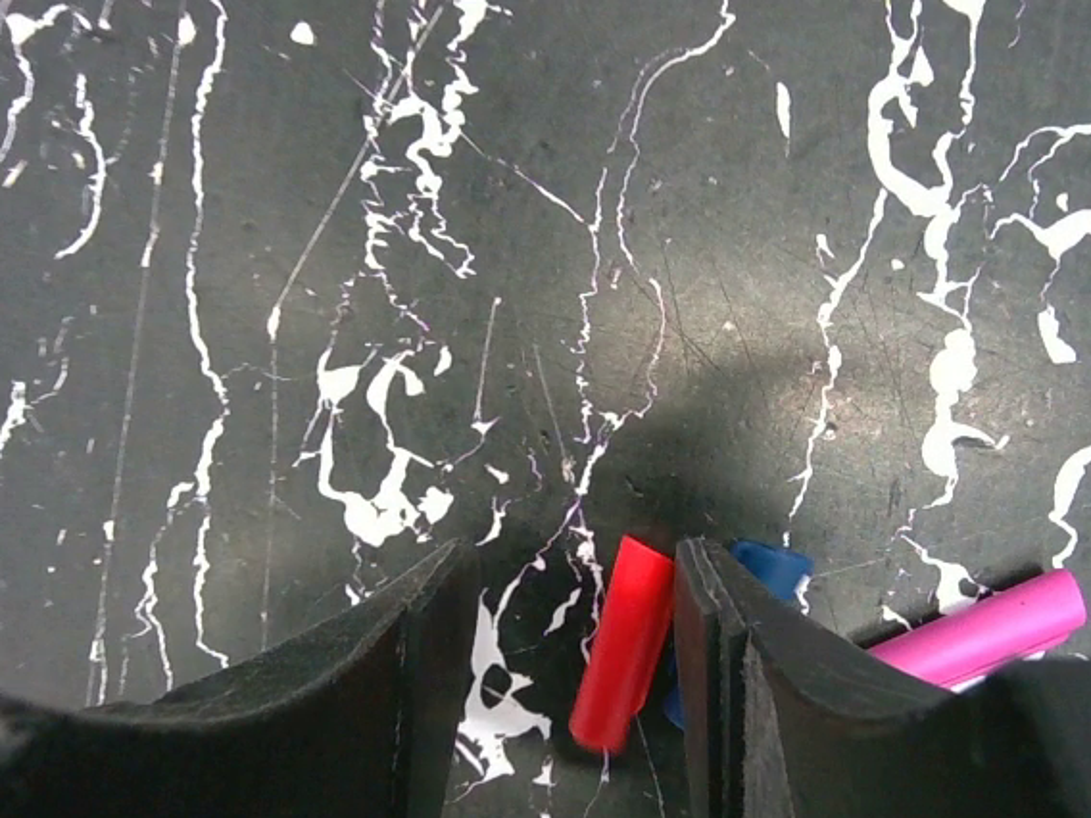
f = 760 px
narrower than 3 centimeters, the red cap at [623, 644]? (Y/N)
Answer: Y
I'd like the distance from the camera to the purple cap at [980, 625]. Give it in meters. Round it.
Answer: 0.14 meters
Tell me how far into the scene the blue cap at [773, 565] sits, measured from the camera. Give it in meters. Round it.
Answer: 0.15 meters
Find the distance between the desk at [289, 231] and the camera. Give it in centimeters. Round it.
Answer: 16 centimeters
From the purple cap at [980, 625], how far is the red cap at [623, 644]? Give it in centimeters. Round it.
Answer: 7 centimeters
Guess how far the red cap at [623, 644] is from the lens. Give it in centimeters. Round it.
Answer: 15 centimeters
